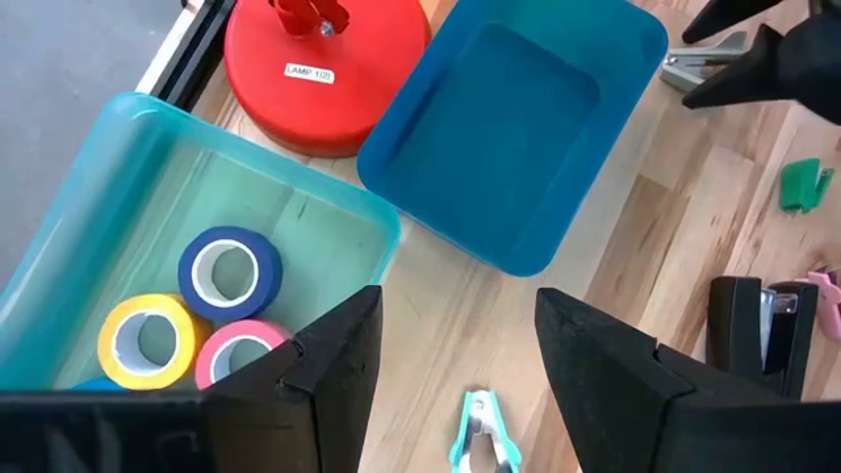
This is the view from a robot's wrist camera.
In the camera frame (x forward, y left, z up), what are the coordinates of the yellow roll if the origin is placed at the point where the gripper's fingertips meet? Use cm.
(15.6, 19.1, -6.5)

